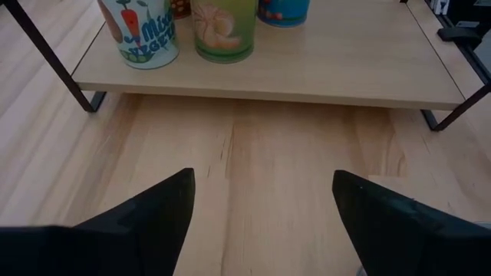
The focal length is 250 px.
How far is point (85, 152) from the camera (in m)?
0.251
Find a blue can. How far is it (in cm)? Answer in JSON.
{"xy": [281, 12], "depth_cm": 29.7}
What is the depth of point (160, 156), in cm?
25.3
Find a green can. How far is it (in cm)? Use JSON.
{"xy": [224, 18], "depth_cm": 22.7}
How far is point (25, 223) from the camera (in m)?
0.210
